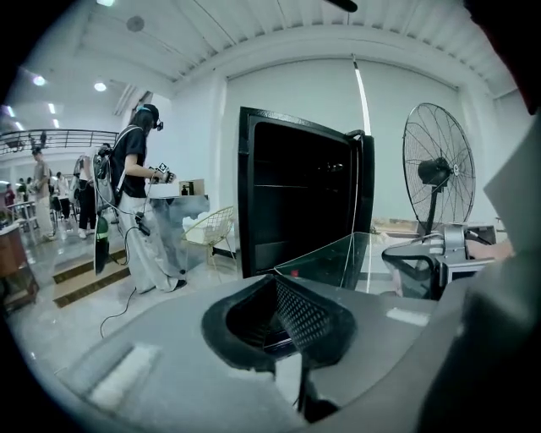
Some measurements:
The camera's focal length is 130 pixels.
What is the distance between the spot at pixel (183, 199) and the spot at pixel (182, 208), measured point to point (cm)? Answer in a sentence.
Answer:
Measured in 3D, the distance from the spot at pixel (183, 199) to the spot at pixel (182, 208) is 9.5 cm.
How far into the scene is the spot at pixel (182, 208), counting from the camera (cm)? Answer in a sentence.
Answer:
The z-distance from the camera to the spot at pixel (182, 208) is 112.2 cm.
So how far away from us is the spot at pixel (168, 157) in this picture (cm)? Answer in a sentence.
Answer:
The camera sees the spot at pixel (168, 157) at a depth of 162.2 cm.
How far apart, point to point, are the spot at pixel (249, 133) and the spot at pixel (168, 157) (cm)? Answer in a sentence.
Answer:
The vector from the spot at pixel (249, 133) to the spot at pixel (168, 157) has a length of 224.8 cm.
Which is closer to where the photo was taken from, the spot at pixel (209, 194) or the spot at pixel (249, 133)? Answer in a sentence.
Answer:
Weighing the spot at pixel (209, 194) against the spot at pixel (249, 133) for camera distance, the nearer is the spot at pixel (249, 133).
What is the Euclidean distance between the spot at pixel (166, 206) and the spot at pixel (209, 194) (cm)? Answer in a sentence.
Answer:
In the real scene, the spot at pixel (166, 206) and the spot at pixel (209, 194) are separated by 53.5 cm, point to point.
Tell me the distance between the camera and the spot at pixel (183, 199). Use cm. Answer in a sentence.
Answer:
From the viewpoint of this photo, the spot at pixel (183, 199) is 112.7 cm away.
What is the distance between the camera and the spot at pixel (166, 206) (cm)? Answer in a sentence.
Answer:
Looking through the camera, the spot at pixel (166, 206) is about 100.2 cm away.
